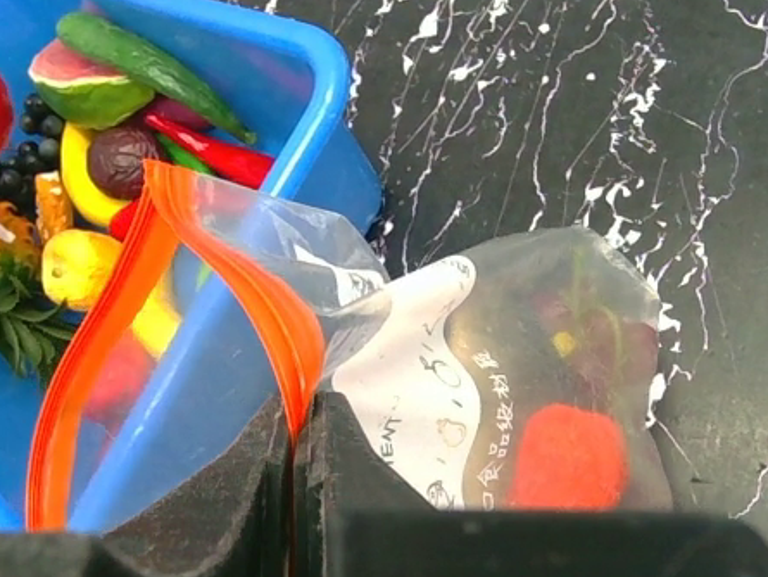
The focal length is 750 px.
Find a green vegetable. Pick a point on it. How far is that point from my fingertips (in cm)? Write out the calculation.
Where the fingertips would meet: pixel (299, 406), depth ≈ 14.9 cm
Green vegetable: pixel (94, 37), depth ≈ 50.0 cm
Forward = object depth - fingertip depth = 50.0 - 14.9 = 35.1 cm
Right of the fingertips ≈ -15.7 cm
Down from the fingertips ≈ -20.7 cm
Total distance = √(forward² + right² + down²) = √(35.1² + (-15.7)² + (-20.7)²) = 43.7 cm
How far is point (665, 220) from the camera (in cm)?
38.7
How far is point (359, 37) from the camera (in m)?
0.523
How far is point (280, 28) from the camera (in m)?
0.381
